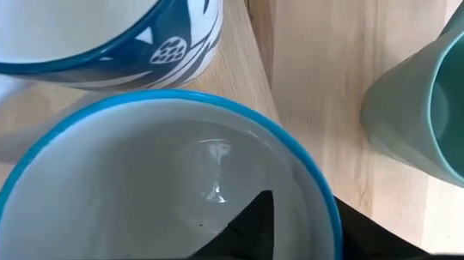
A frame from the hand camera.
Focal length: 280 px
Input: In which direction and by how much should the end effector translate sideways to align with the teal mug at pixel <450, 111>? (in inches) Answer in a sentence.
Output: To be in line with the teal mug at pixel <450, 111>, the fingertips should slide 5 inches right.
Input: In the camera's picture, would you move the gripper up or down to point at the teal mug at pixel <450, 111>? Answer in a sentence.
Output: To be aimed dead at the teal mug at pixel <450, 111>, I should move in my camera view up.
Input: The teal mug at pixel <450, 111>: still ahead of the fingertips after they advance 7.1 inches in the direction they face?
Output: No.
